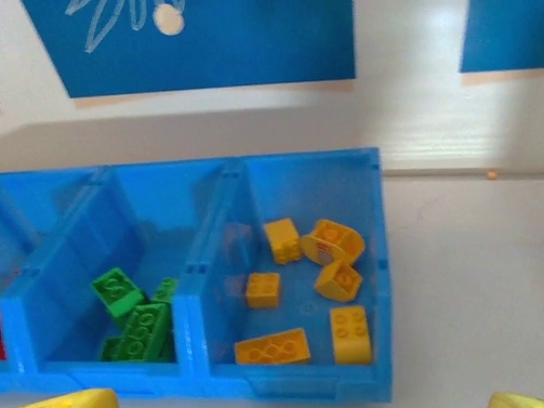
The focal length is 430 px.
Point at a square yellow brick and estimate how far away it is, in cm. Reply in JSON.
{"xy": [262, 284], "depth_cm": 44.3}
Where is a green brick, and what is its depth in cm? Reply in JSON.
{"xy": [142, 343], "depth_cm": 37.3}
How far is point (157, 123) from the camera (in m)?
0.624
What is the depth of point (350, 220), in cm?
47.6
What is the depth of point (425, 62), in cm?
51.0
